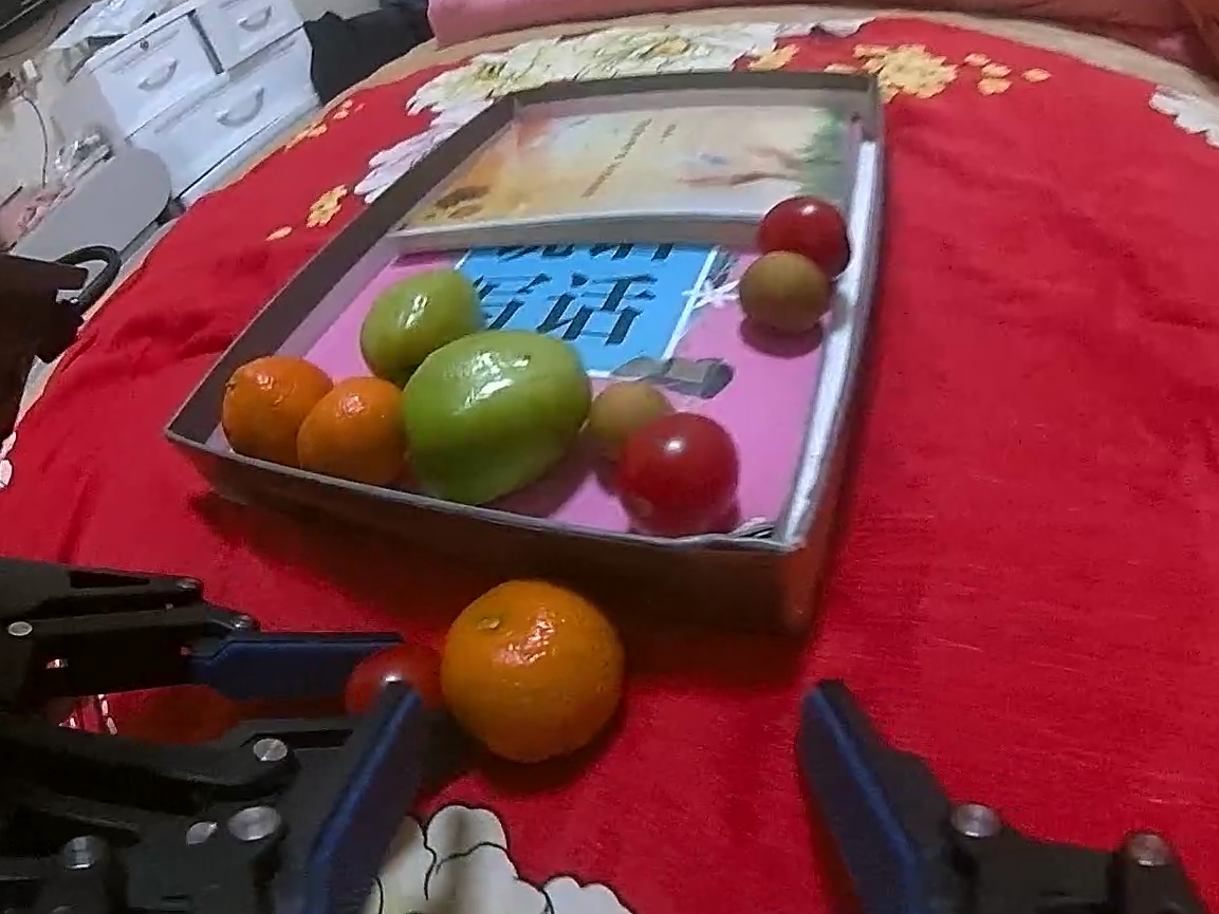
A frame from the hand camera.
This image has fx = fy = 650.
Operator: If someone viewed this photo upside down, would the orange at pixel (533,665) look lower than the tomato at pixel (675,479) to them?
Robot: no
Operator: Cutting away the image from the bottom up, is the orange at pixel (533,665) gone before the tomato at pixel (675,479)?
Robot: yes
